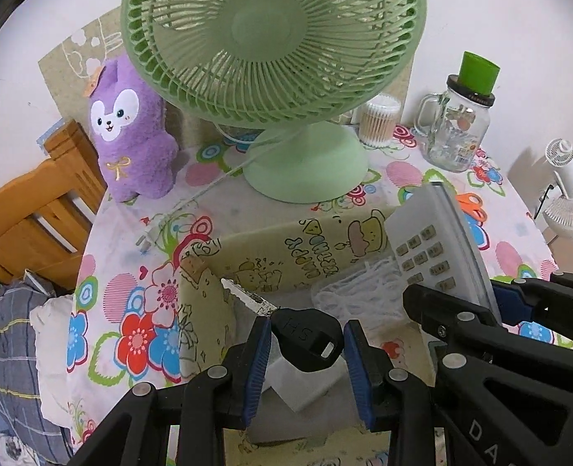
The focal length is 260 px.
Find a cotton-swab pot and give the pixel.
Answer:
(379, 118)

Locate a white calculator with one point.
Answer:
[434, 246]

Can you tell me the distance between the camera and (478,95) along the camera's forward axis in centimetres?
22.2

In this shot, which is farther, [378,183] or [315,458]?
[378,183]

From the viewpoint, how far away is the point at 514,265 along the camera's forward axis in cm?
23.0

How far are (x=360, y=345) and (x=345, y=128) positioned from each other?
34.4 cm

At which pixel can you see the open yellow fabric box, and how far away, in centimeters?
(206,295), 16.9 centimeters

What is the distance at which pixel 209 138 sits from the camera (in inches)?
15.79

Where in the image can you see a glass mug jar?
(460, 130)

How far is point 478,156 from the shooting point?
356 mm

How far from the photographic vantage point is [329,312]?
0.19 metres

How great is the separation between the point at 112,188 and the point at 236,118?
0.802ft

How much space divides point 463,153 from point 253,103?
11.88 inches

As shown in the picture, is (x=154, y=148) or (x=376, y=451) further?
(x=154, y=148)

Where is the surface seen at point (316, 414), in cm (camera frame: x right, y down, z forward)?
(2.2, 14.7, 16.8)

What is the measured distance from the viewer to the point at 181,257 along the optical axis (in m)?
0.16

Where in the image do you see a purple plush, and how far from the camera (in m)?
(132, 125), 0.263 m

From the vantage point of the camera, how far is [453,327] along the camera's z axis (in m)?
0.07

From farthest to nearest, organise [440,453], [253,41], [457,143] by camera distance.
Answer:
[457,143]
[253,41]
[440,453]

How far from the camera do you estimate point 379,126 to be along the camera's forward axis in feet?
1.11

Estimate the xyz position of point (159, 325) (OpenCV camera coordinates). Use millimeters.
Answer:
(-136, 93, 233)

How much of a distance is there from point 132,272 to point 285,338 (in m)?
0.25

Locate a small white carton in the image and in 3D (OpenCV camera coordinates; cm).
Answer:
(302, 383), at (1.0, 10.9, 16.3)
